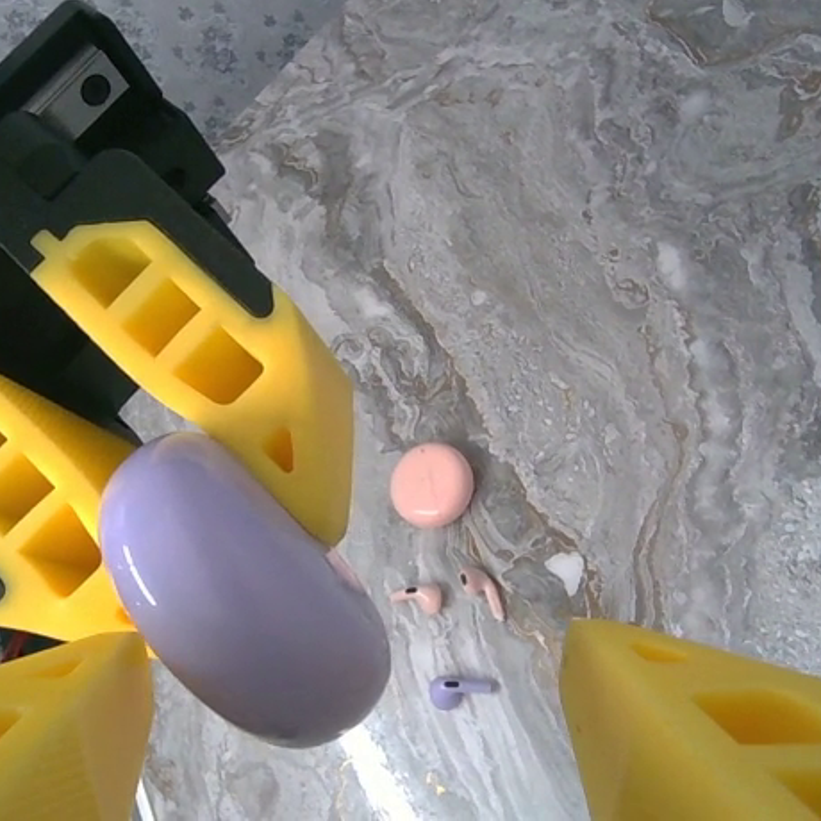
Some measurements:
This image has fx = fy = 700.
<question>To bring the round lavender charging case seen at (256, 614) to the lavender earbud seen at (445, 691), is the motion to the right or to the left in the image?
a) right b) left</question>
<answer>a</answer>
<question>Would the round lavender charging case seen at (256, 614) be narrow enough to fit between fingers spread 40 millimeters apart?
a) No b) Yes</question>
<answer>b</answer>
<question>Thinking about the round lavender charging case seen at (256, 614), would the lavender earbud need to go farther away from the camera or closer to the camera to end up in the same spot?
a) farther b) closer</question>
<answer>b</answer>
